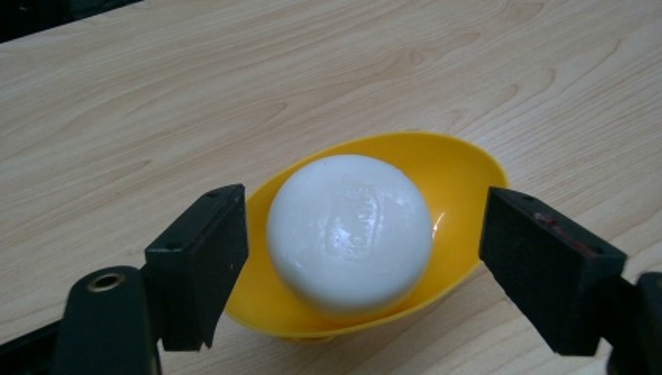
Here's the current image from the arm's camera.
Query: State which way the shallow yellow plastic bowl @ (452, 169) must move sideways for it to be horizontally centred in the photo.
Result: Left.
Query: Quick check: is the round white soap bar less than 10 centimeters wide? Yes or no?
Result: Yes.
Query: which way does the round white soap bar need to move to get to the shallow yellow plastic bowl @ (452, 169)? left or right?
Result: Right.
